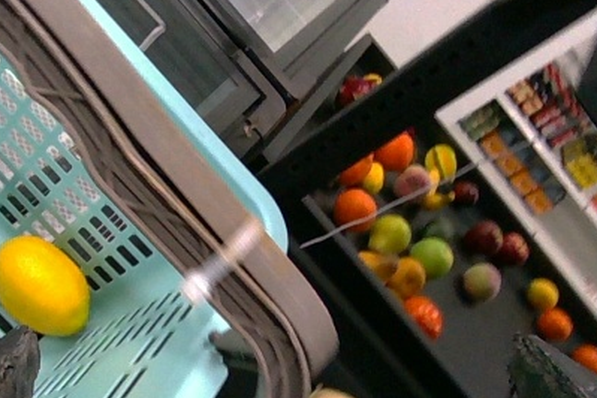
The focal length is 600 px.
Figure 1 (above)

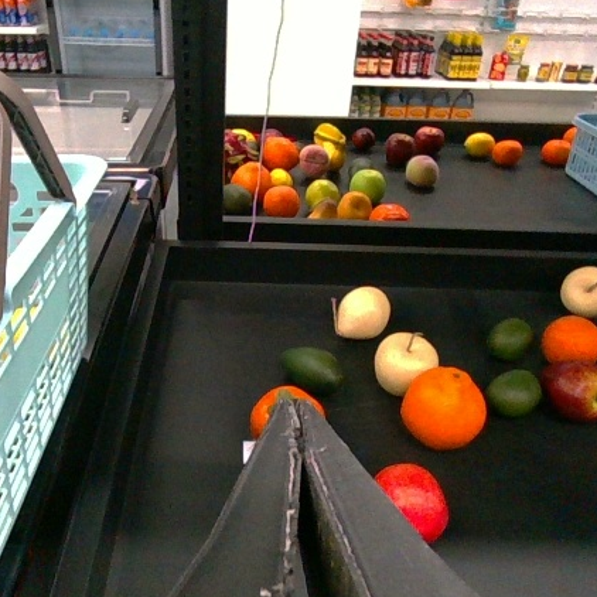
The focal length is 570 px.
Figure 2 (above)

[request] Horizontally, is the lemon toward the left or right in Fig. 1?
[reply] Left.
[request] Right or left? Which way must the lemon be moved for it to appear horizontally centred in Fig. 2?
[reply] Left.
